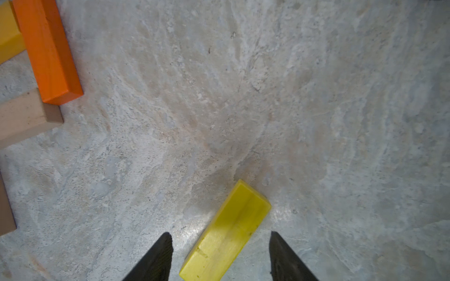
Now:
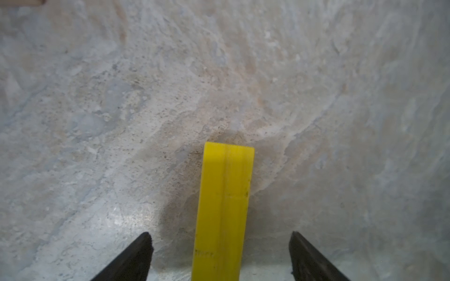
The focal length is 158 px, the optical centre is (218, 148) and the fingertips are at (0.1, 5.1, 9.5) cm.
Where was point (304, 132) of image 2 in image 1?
[246, 159]
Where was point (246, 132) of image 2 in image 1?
[201, 170]
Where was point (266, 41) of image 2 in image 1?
[200, 100]
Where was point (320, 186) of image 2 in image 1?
[270, 199]
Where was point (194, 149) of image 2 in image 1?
[167, 190]
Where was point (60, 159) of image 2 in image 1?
[89, 214]
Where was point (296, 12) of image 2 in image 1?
[217, 72]
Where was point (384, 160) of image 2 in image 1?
[324, 166]
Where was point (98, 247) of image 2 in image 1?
[121, 269]
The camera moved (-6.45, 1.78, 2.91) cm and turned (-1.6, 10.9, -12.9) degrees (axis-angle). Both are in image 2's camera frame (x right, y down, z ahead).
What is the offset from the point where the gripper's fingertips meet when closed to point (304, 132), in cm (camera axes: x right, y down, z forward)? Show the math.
Same point in image 1: (246, 159)
Lens distortion: small
Without the rotation = (246, 159) rotated by (1.6, -10.9, 12.9) degrees = (213, 157)
Disparity in x = 213 - 304 = -91 px
Pixels from centre = 213 - 218 = -5 px
Depth = (focal length * move right - pixels from centre * move ahead) / disparity = (158 * (-6.45) - (-5) * 2.91) / (-91) = (-1019.1 - (-14.55)) / (-91) = -1004.55 / (-91) = 11.0 cm
Right of the camera = (x - centre x) * depth / focal length = (304 - 218) * 11.0 / 158 = 6.0 cm
Down from the camera = (y - centre y) * depth / focal length = (132 - 148) * 11.0 / 158 = -1.1 cm
From the fingertips = (right, down, depth) - fingertips = (6.0, -1.1, 11.0) - (0.1, 5.1, 9.5) = (5.9, -6.2, 1.5) cm
Would the fingertips close on that exact spot? no
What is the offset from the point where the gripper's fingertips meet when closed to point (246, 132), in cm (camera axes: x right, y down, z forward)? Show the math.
Same point in image 1: (201, 170)
Lens distortion: small
Without the rotation = (201, 170) rotated by (1.6, -10.9, 12.9) degrees = (166, 158)
Disparity in x = 166 - 246 = -80 px
Pixels from centre = 166 - 218 = -52 px
Depth = (focal length * move right - pixels from centre * move ahead) / disparity = (158 * (-6.45) - (-52) * 2.91) / (-80) = (-1019.1 - (-151.32)) / (-80) = -867.78 / (-80) = 10.8 cm
Right of the camera = (x - centre x) * depth / focal length = (246 - 218) * 10.8 / 158 = 1.9 cm
Down from the camera = (y - centre y) * depth / focal length = (132 - 148) * 10.8 / 158 = -1.1 cm
From the fingertips = (right, down, depth) - fingertips = (1.9, -1.1, 10.8) - (0.1, 5.1, 9.5) = (1.8, -6.2, 1.3) cm
Would the fingertips close on that exact spot? no
